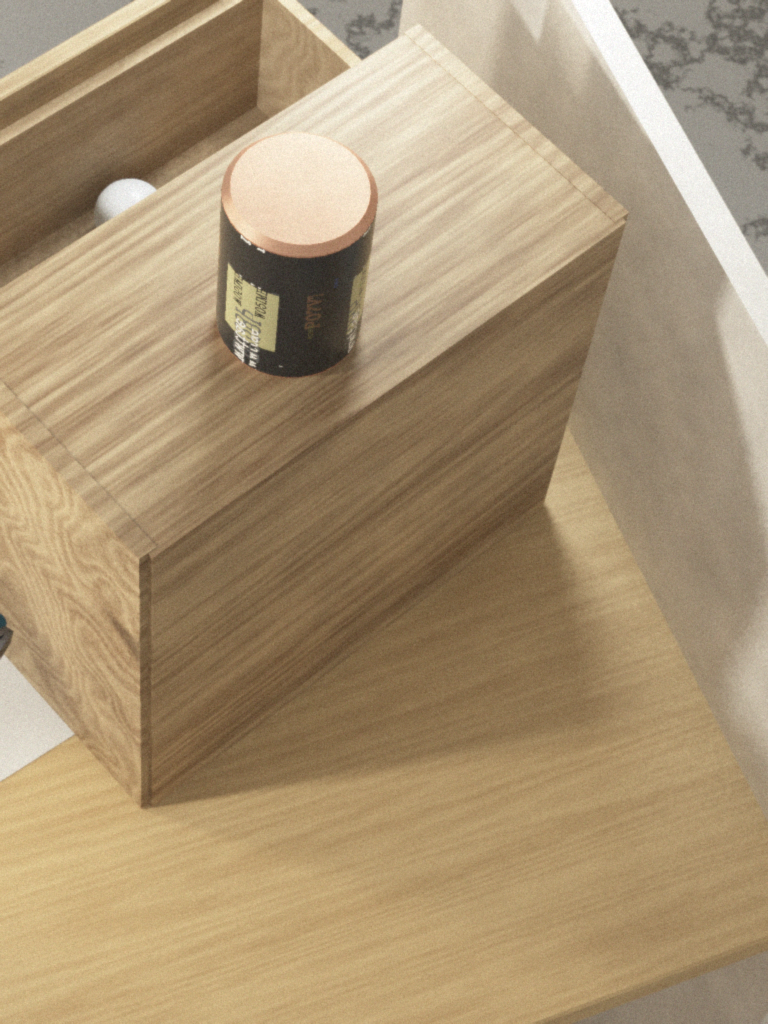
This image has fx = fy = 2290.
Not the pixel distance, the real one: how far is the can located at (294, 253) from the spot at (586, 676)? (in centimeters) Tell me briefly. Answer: Looks like 46 centimetres.
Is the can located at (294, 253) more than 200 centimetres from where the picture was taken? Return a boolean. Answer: false
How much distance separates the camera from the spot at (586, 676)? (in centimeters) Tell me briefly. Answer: The spot at (586, 676) sits about 143 centimetres away.
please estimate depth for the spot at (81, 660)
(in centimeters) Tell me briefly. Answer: 127 centimetres or so.
